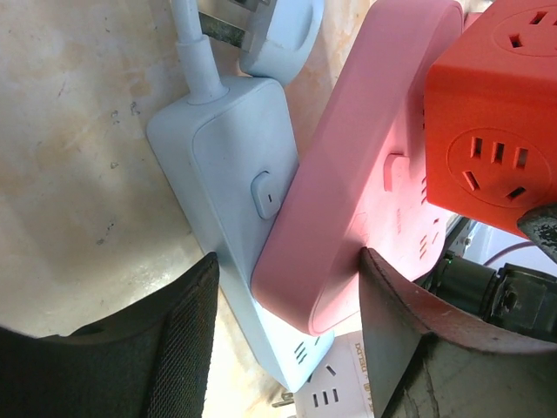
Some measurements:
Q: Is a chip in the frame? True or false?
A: False.
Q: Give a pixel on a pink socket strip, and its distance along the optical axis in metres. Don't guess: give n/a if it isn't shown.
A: x=350, y=175, 0.128 meters
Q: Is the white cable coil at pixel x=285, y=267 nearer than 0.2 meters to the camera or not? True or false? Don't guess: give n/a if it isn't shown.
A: n/a
